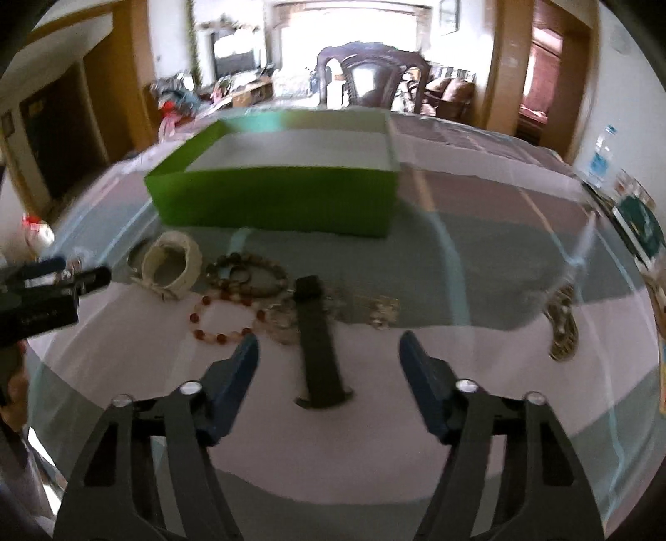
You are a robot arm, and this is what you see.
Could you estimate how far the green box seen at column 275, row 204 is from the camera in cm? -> 23.6 cm
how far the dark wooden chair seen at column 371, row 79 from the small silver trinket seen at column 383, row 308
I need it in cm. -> 97.7 cm
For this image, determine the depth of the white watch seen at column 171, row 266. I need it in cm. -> 22.8 cm
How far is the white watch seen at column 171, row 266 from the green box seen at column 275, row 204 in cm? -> 12.6 cm
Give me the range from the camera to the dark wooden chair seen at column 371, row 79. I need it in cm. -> 78.4 cm
